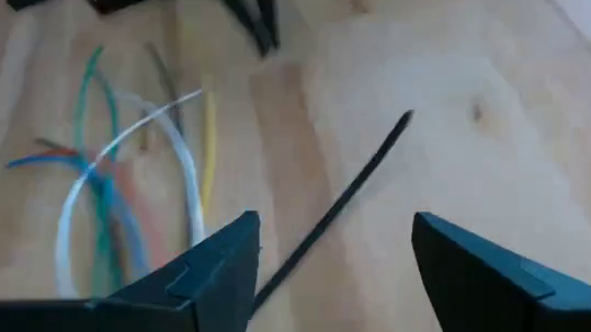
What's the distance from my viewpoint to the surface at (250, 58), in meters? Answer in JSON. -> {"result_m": 0.228}
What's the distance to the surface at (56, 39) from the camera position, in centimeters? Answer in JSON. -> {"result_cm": 28.6}
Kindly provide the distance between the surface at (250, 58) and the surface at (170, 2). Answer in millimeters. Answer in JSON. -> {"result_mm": 99}
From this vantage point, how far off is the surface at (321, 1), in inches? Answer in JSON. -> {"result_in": 9.3}
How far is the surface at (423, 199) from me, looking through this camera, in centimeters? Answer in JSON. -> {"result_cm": 16.3}
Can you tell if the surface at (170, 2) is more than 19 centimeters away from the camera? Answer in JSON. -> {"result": true}
